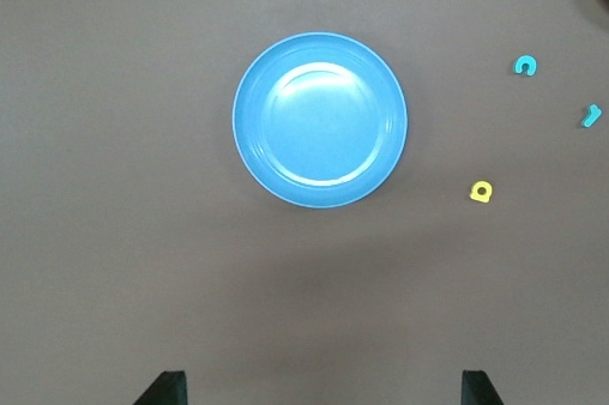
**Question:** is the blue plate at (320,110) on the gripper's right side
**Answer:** No

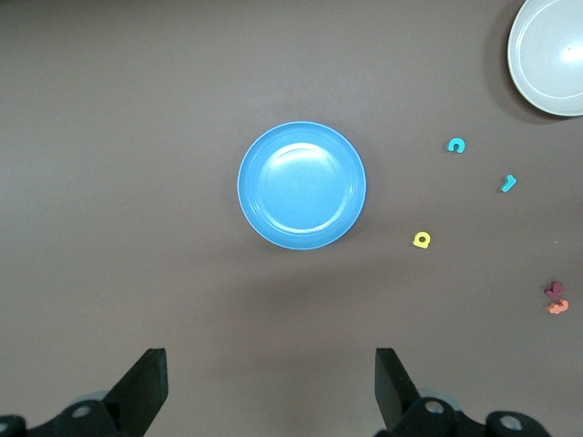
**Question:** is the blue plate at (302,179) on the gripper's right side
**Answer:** Yes

